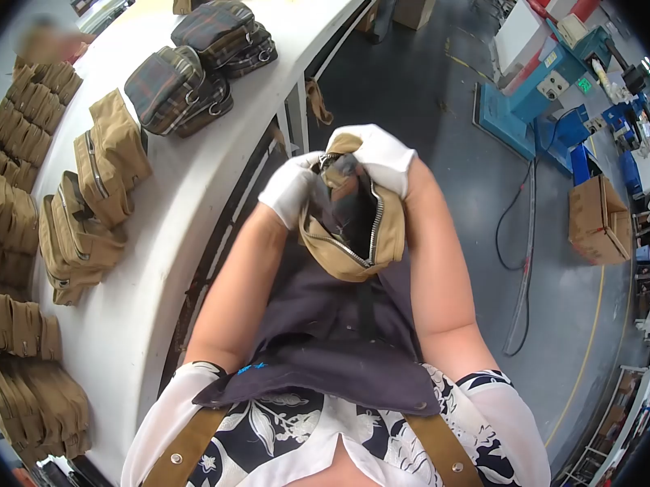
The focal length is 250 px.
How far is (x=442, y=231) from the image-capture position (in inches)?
10.50

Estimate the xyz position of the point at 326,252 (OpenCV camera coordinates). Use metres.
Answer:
(0.002, 0.010, 0.293)

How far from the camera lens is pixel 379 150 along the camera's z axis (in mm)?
252

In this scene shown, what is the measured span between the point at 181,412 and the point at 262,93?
48.3cm

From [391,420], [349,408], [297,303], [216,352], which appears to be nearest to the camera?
[391,420]

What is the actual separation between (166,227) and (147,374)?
26.7 centimetres

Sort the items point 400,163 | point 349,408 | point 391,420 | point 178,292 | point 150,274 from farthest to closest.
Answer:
point 178,292 > point 150,274 > point 400,163 > point 349,408 > point 391,420

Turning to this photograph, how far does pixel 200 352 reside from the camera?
0.887 feet

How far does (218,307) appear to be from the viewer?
29.1 cm

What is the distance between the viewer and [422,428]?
15.8 cm

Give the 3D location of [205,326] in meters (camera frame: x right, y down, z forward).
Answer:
(-0.155, 0.109, 0.287)

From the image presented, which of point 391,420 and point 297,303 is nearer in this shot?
point 391,420

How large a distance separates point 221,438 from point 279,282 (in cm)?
42.5

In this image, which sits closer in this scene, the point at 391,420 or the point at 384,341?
the point at 391,420

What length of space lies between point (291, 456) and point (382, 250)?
22.0 centimetres

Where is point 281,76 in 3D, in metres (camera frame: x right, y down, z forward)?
(-0.081, -0.324, 0.398)

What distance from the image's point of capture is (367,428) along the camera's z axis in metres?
0.18

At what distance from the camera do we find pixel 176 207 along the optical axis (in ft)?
1.13

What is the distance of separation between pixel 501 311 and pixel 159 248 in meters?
1.63

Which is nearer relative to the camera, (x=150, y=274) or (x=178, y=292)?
(x=150, y=274)

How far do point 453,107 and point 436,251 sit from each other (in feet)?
5.78

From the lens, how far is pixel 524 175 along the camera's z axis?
1.39 meters

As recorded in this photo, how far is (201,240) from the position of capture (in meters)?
0.39
